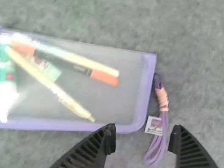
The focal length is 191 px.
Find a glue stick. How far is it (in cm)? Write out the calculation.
Location: (3, 78)
Endpoints: (6, 37), (6, 96)
Span in pixels = 96 - 37 = 59 px
Real span ≈ 7.9 cm
Depth = focal length · real span / span in pixels = 191 · 7.9 / 59 = 25.6 cm
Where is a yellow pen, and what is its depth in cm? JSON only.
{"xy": [48, 84], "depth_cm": 27.3}
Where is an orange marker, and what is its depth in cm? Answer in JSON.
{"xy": [65, 61], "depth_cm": 28.0}
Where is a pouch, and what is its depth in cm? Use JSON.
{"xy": [149, 78], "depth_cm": 31.4}
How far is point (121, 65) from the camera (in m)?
0.305
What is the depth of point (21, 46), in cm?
26.4
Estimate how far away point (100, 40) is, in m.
0.297
